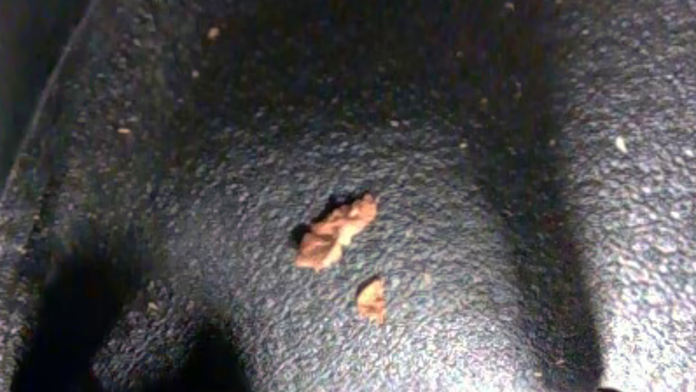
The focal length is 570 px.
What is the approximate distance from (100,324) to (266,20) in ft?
0.19

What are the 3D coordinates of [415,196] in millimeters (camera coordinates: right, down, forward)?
(10, 0, 85)

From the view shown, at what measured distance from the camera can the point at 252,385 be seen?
9.9 centimetres

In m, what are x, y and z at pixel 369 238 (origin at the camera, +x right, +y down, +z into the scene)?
(0.003, 0.007, 0.087)

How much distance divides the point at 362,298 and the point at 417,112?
31 millimetres

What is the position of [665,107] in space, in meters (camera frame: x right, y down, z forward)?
(0.043, -0.012, 0.080)

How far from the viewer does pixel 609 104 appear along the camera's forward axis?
80 mm

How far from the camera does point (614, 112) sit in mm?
80

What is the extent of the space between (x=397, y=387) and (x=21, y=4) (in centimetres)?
8.2

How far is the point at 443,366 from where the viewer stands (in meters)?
0.10

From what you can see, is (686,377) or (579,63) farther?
(686,377)

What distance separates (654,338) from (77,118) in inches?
3.87

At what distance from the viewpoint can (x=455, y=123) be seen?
0.262 ft

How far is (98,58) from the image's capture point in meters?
0.07

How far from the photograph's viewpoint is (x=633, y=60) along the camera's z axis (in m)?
0.08

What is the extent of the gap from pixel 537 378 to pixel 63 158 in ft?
0.28

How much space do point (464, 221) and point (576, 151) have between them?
18 mm

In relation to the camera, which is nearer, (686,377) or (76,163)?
(76,163)

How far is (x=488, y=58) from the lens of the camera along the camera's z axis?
3.01 inches

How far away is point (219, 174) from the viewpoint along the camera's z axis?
0.08 meters

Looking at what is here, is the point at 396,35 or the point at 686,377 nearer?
the point at 396,35
